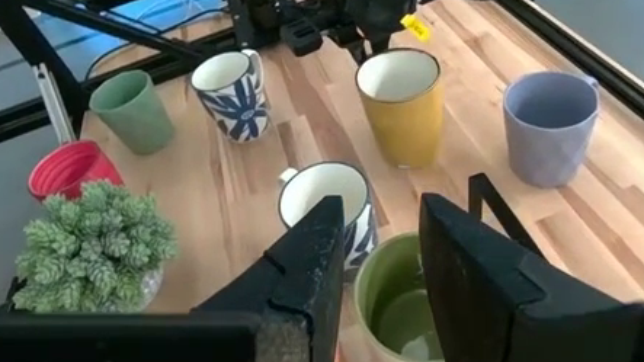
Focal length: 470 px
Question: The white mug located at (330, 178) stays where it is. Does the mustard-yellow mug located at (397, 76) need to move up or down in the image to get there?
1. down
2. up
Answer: 1

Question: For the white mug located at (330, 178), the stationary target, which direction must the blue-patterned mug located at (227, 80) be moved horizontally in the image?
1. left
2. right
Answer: 2

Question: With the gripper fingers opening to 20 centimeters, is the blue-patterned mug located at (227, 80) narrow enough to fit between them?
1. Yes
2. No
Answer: 1

